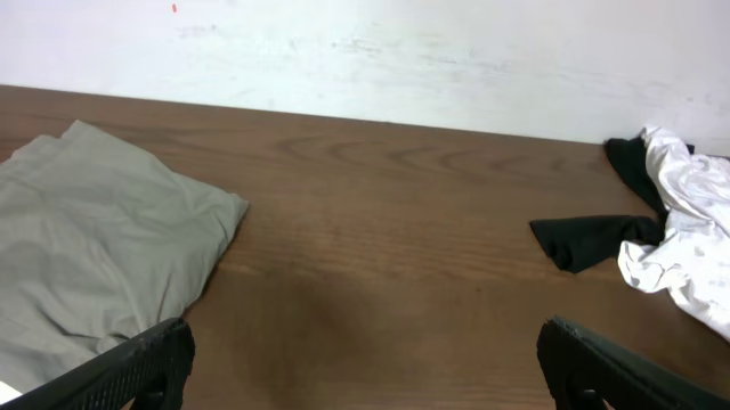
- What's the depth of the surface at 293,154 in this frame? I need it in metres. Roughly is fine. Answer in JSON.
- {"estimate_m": 0.63}
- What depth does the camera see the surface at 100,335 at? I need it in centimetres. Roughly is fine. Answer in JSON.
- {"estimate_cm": 34}
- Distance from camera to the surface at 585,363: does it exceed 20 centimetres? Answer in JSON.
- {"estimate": false}
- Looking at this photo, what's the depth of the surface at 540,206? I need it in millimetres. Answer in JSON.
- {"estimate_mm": 648}
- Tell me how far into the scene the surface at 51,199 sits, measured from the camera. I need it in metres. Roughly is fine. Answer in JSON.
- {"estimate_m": 0.40}
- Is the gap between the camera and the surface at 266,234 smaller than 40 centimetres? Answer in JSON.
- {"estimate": false}
